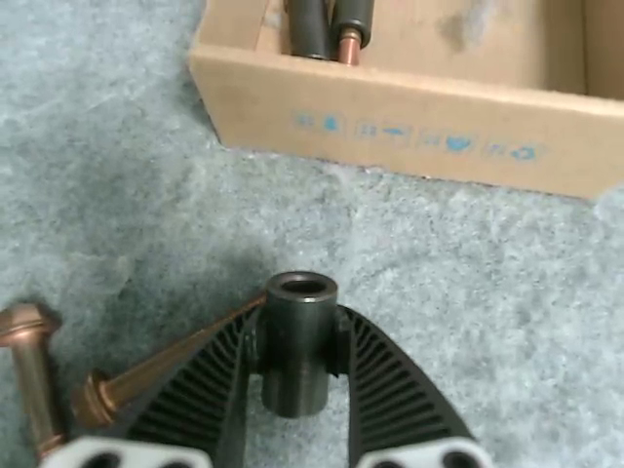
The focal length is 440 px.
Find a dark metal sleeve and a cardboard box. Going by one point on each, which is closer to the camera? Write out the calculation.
Dark metal sleeve: pixel (299, 309), depth ≈ 11.1 cm
Cardboard box: pixel (512, 111), depth ≈ 13.2 cm
Comparison: 11.1 < 13.2
Closer: dark metal sleeve
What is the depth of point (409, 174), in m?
0.175
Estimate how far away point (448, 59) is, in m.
0.196
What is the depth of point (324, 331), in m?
0.116
